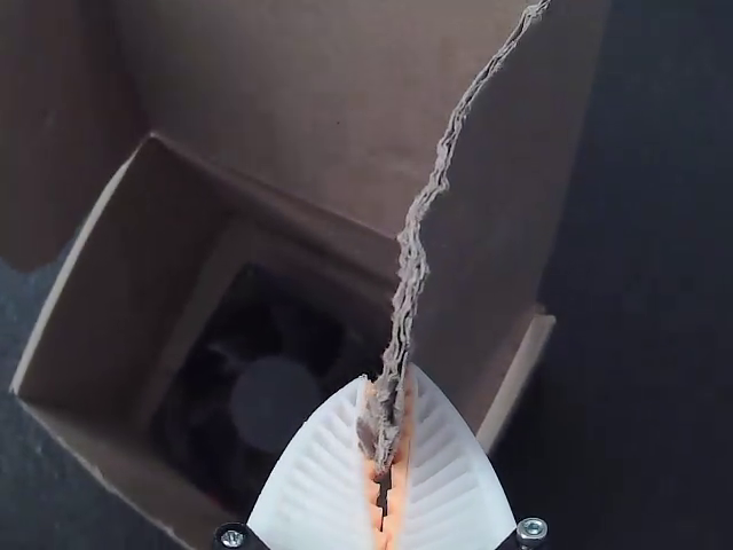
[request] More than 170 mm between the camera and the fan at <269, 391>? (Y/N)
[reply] Y
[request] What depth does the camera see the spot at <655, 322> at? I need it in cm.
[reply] Roughly 26.4 cm from the viewpoint.
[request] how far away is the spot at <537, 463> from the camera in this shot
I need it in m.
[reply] Around 0.257 m.
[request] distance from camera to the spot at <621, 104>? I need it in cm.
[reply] Its depth is about 29.9 cm.
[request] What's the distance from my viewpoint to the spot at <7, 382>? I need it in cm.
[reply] It's roughly 32.2 cm from the lens.
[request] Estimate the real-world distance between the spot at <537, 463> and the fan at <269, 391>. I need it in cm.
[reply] It's about 11.9 cm.
